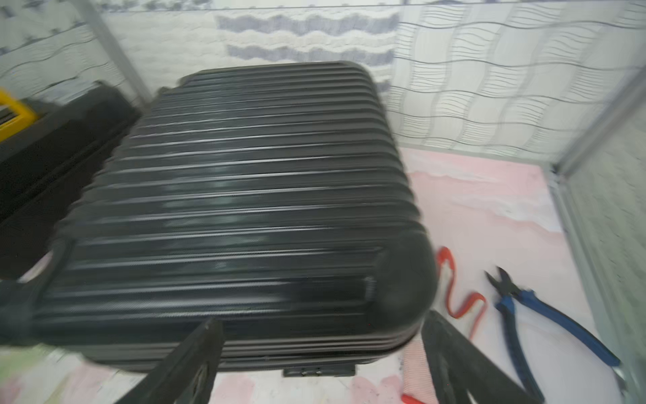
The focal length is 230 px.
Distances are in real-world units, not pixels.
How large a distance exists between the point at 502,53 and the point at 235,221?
0.52 meters

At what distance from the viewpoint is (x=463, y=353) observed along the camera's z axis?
7.0 cm

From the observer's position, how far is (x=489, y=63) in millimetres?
420

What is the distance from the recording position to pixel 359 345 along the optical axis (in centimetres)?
17.9

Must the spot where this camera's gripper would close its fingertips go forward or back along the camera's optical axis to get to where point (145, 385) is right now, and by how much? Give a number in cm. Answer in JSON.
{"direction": "back", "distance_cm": 3.2}

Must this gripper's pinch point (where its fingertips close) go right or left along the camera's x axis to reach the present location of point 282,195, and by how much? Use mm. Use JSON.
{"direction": "left", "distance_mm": 35}

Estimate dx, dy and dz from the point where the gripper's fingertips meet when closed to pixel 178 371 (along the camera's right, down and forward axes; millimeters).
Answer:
(-44, -1, -25)

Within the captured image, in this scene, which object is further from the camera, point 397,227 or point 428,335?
point 397,227

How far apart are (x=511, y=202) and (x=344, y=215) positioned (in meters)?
0.43

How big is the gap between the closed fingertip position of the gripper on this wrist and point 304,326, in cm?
7.4

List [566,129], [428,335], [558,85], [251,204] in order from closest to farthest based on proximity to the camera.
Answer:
[428,335] → [251,204] → [558,85] → [566,129]

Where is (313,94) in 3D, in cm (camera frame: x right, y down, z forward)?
(-0.9, -13.9, 32.3)

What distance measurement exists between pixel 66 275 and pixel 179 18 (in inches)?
25.21

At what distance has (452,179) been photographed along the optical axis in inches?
19.46

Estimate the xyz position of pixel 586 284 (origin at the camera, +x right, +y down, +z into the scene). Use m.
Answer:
(0.413, 0.123, 0.349)

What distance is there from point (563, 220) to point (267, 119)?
554mm

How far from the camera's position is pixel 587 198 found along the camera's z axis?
0.45 m

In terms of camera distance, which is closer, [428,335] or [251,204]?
[428,335]

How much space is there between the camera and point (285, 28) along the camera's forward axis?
498mm

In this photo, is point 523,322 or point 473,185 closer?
point 523,322

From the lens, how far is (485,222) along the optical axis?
0.42 m

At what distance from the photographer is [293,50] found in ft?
1.72

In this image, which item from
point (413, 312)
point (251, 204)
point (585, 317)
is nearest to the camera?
point (413, 312)

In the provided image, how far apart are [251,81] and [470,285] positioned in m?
0.46

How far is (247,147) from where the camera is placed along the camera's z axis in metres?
0.26

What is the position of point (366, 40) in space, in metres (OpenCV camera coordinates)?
(0.097, -0.300, 0.460)

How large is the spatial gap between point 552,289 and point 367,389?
0.32 meters
